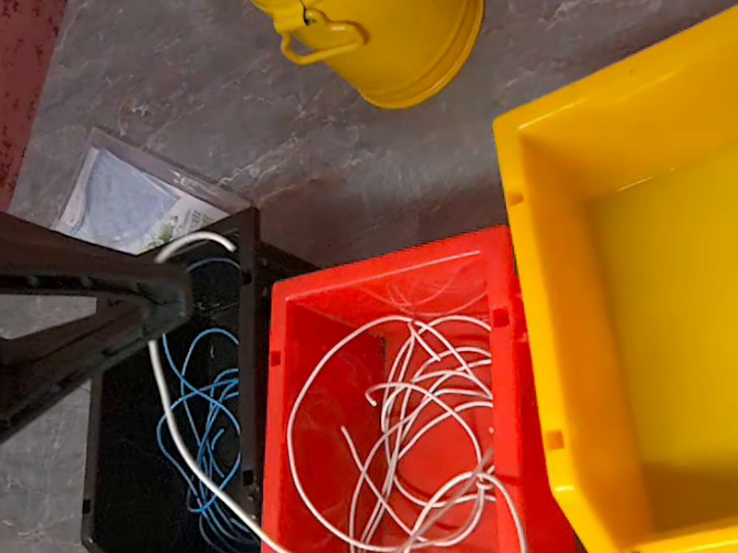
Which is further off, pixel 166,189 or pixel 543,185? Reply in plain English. Of the pair pixel 166,189 and pixel 543,185, the one farther out is pixel 166,189.
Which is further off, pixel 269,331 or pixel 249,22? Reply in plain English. Of the pair pixel 269,331 and pixel 249,22, the one farther out is pixel 249,22.
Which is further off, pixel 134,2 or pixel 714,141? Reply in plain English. Of the pair pixel 134,2 and pixel 714,141, the one farther out is pixel 134,2.
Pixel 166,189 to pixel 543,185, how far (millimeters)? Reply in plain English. Pixel 543,185 lies at a distance from pixel 166,189 of about 328 mm.
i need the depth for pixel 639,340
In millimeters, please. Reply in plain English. From the look of it, pixel 639,340 is 318 mm from the camera.
